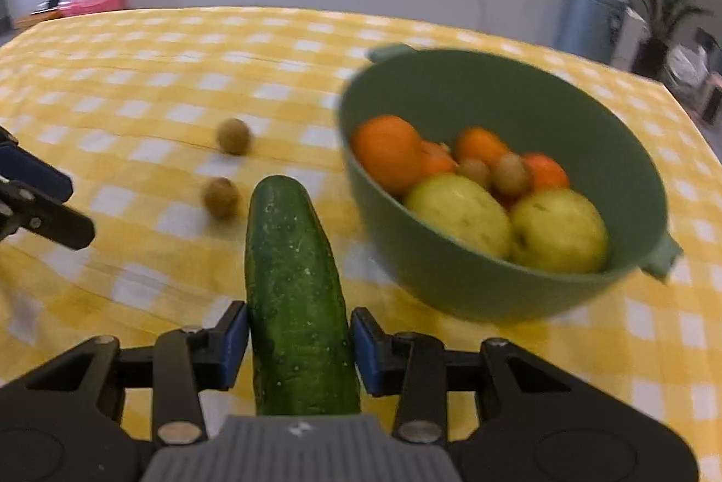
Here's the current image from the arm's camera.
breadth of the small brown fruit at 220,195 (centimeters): 2.3
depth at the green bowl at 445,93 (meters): 0.270
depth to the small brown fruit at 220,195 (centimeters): 25.5
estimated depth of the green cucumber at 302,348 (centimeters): 12.0
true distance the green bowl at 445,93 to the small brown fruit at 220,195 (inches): 6.7
